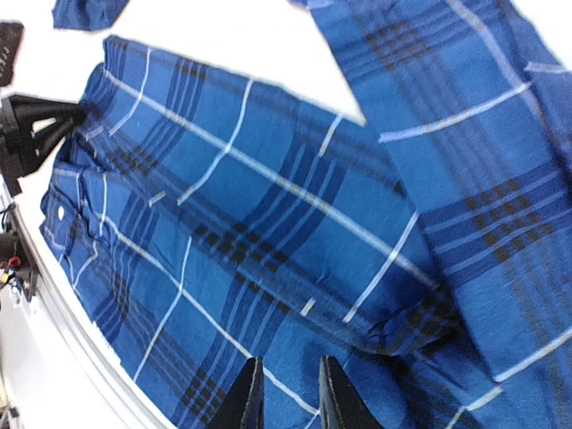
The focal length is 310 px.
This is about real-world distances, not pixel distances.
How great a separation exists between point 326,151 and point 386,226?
5.2cm

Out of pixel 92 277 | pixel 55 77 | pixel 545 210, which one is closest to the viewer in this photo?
pixel 545 210

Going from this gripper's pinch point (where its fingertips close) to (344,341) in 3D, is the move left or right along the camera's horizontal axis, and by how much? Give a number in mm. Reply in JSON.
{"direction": "right", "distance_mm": 27}

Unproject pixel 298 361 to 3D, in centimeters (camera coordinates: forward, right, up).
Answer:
(14.7, 0.5, -7.7)

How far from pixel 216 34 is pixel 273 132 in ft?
0.42

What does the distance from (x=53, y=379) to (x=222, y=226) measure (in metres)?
0.41

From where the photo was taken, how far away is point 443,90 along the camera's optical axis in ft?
0.48

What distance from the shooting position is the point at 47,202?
28.0 cm

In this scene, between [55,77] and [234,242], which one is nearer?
[234,242]

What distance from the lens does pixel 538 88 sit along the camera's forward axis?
0.12m

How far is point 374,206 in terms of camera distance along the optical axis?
15.6 cm

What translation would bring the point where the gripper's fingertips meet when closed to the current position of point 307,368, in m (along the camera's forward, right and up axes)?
(0.051, 0.009, -0.028)

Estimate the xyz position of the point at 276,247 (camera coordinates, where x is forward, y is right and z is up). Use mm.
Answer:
(170, -6, -19)

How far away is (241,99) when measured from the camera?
0.622ft

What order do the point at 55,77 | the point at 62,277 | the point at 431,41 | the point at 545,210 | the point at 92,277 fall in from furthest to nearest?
1. the point at 55,77
2. the point at 62,277
3. the point at 92,277
4. the point at 431,41
5. the point at 545,210

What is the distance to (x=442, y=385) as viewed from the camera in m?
0.12

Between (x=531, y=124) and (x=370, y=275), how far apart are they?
0.408ft

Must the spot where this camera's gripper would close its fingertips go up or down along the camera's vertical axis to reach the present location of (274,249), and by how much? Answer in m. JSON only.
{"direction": "up", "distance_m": 0.033}

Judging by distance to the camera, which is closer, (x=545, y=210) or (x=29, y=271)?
(x=545, y=210)

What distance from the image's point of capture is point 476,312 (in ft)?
0.36

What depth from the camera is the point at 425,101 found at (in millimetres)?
151

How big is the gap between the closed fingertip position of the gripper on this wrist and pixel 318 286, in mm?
65

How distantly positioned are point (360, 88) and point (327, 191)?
66mm

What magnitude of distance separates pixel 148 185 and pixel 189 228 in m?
0.06

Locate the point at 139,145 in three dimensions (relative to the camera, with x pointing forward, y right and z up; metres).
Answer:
(0.230, -0.123, 0.057)

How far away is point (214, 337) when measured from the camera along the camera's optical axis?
7.01 inches

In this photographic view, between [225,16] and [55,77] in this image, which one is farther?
[55,77]
